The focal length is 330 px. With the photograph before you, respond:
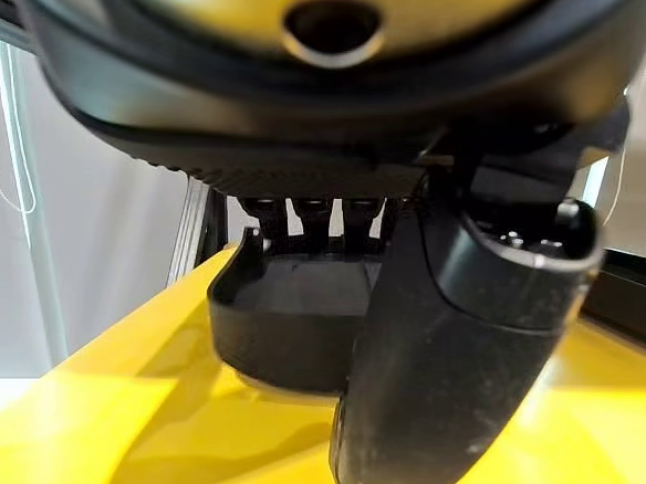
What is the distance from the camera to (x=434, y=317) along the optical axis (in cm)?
6.3

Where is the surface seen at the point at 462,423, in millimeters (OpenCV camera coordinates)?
(29, 37, 65)

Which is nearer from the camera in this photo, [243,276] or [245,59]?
[245,59]

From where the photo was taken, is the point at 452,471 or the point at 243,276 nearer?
the point at 452,471

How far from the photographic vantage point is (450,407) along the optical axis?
6.5 cm

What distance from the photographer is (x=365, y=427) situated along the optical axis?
0.252ft

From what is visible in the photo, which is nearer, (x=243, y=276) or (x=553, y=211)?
(x=553, y=211)

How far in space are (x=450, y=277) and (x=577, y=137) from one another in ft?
0.102

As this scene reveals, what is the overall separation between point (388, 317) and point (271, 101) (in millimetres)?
47

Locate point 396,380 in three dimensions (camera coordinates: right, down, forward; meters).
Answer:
(0.016, 0.030, 0.070)

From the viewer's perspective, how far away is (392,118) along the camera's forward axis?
0.164ft

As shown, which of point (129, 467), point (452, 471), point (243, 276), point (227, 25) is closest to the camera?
point (227, 25)

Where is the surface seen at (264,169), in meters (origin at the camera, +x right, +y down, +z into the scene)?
(-0.012, -0.014, 0.069)

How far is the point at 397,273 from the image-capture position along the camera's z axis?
0.069 metres

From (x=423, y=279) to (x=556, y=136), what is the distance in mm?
33

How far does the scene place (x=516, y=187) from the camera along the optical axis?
59 millimetres

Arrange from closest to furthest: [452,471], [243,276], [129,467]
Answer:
[452,471] < [129,467] < [243,276]

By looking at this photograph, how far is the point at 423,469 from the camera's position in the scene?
7.2 cm

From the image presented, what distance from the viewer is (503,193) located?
6.0 centimetres

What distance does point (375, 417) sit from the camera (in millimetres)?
74

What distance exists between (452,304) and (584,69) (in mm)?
40

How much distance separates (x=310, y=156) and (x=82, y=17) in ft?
0.113
